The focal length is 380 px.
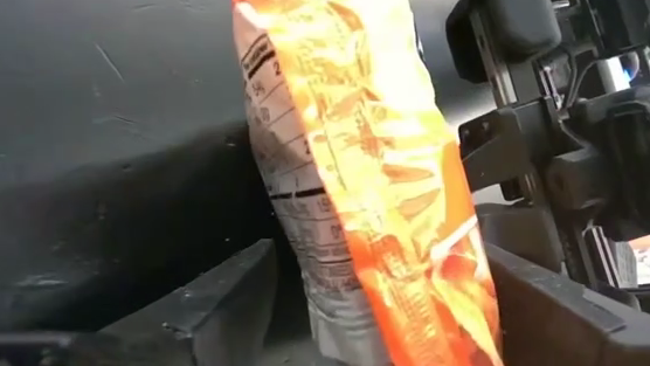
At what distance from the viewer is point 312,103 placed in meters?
0.067

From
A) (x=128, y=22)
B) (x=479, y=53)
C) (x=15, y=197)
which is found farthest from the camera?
(x=479, y=53)

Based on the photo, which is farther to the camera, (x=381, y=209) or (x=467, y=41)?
(x=467, y=41)

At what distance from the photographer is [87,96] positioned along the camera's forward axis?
0.349 feet

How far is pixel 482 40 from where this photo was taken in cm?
16.3

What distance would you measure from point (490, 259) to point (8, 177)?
0.378ft

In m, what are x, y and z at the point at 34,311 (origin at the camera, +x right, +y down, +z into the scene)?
(-0.066, 0.029, 0.087)

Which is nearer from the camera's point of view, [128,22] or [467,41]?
[128,22]

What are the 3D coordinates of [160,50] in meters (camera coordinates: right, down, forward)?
(-0.054, -0.043, 0.126)

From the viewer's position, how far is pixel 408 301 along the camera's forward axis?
65mm

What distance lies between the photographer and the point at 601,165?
13.1 centimetres

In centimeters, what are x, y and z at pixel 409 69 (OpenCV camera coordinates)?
(1.6, -2.2, 7.3)

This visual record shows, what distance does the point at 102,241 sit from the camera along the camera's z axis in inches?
3.96

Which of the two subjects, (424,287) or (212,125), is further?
(212,125)

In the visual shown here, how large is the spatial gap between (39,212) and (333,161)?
76 millimetres

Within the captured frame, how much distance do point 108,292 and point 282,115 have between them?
69 mm

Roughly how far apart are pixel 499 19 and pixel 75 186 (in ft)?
0.514

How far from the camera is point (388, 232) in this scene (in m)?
0.066

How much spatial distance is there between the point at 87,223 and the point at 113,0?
0.070 m

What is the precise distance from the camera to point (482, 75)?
196mm

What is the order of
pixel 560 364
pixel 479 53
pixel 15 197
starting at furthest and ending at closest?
1. pixel 479 53
2. pixel 15 197
3. pixel 560 364

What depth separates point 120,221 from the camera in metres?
0.105

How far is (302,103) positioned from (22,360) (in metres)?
0.050
